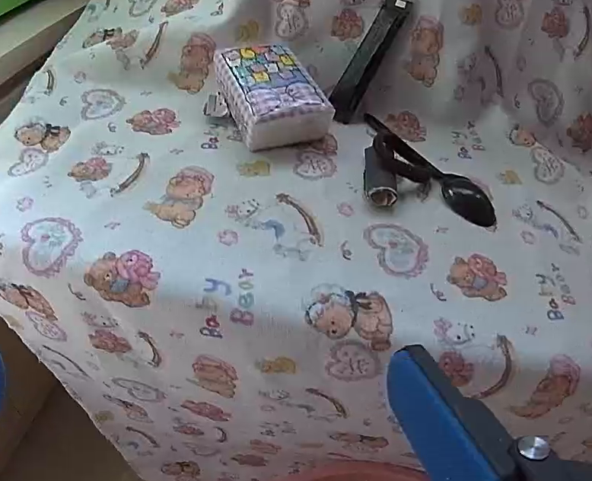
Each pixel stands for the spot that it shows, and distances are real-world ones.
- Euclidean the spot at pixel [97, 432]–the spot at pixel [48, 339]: 35.3 centimeters
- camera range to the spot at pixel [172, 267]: 20.0 centimeters
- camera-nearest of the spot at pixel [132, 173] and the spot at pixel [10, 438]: the spot at pixel [132, 173]
